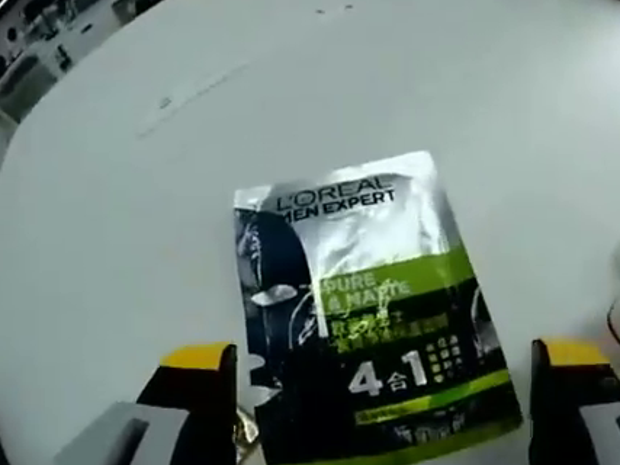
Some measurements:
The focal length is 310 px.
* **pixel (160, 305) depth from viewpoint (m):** 0.17
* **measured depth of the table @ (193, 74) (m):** 0.29
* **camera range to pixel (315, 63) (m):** 0.24
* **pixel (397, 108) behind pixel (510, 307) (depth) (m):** 0.07
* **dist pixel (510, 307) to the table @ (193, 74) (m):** 0.35
